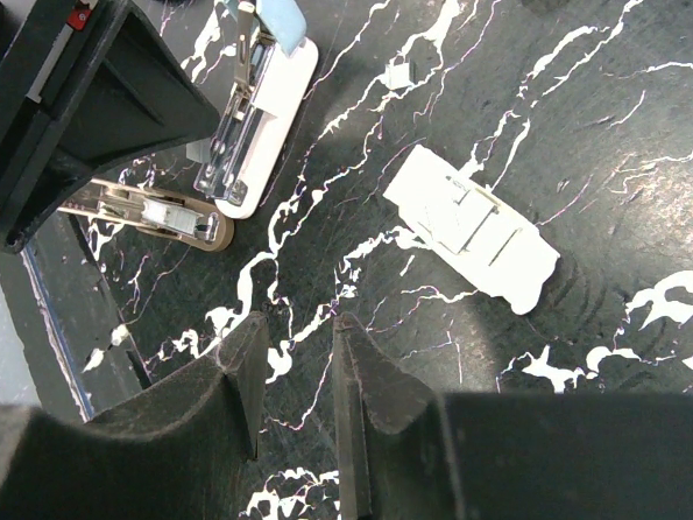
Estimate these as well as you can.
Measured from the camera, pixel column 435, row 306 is 229mm away.
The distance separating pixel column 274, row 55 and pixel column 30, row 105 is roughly 127mm.
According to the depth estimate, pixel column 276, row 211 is 281mm from the camera.
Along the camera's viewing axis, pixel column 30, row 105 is 164mm out.
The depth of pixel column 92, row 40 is 172mm.
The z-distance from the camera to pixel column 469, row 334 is 220mm.
